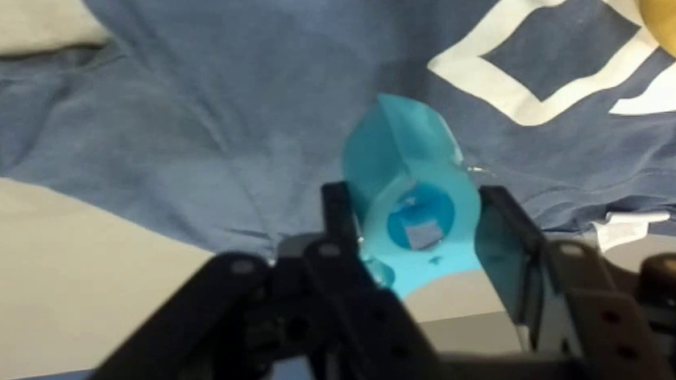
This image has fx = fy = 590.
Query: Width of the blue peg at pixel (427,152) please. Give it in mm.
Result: Somewhere near 30 mm.
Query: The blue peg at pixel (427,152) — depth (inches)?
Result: Close to 5.8 in.
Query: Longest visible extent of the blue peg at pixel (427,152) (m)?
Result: around 0.052 m
